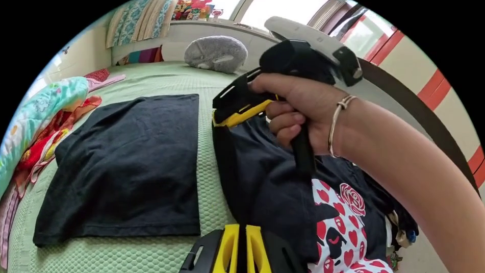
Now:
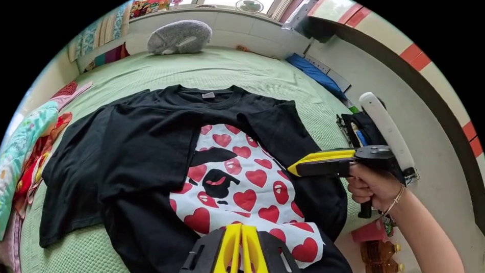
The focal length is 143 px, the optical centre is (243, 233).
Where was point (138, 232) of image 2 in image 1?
hidden
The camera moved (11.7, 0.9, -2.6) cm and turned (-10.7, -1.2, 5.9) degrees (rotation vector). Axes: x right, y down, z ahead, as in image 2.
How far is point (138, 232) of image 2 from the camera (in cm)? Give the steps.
In image 1: hidden, so can't triangulate
Estimated depth ≈ 18.2 cm
